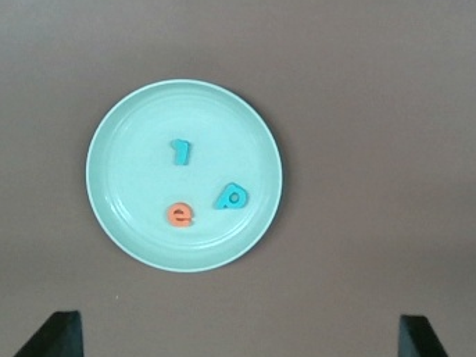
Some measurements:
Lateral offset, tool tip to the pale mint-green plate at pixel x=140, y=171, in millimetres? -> left 132
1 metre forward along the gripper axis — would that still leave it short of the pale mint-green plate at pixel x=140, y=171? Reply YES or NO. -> NO
